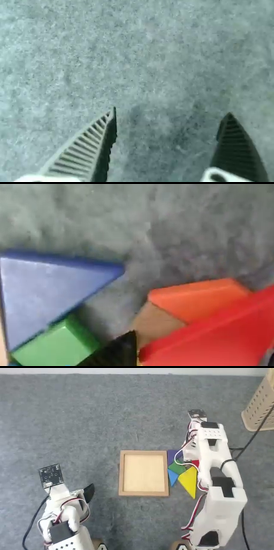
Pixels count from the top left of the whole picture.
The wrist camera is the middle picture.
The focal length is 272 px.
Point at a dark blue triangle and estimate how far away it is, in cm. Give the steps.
Location: (44, 289)
Edges: (26, 252), (68, 311)
Apparent size = sqrt((68 - 26)**2 + (311 - 252)**2) = 72 px
True size ~ 2.9 cm
Distance = focal length * true size / apparent size = 272 * 2.9 / 72 = 11.0 cm
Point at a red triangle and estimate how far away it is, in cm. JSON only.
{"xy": [224, 352], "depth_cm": 11.2}
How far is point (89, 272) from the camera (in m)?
0.106
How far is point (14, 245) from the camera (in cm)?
11.1
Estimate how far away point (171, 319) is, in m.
0.120
